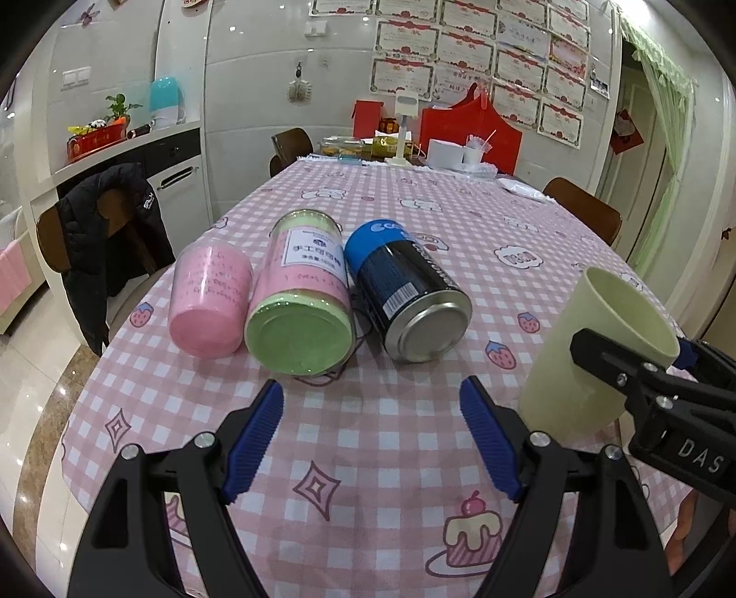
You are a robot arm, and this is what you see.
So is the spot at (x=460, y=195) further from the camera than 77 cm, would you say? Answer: No.
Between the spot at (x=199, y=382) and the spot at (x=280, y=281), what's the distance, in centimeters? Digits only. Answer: 9.7
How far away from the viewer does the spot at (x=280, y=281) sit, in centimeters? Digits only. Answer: 15.8
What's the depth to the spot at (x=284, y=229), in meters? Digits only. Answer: 0.215
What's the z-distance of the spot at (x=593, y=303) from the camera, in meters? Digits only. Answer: 0.103
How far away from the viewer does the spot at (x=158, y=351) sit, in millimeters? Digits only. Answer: 181
